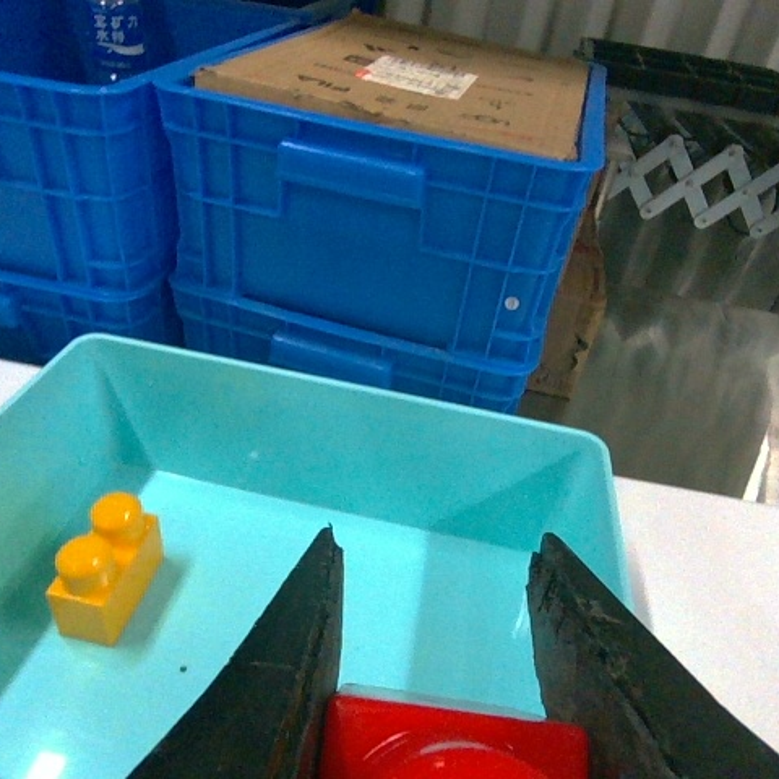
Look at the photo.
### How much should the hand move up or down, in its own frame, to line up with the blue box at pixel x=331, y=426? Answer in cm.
Down by 13.7 centimetres.

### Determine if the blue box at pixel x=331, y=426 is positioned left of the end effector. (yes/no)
Yes.

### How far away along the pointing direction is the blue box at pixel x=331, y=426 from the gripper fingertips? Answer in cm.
25.5 centimetres.

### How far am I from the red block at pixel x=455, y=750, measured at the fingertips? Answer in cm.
3.4 centimetres.

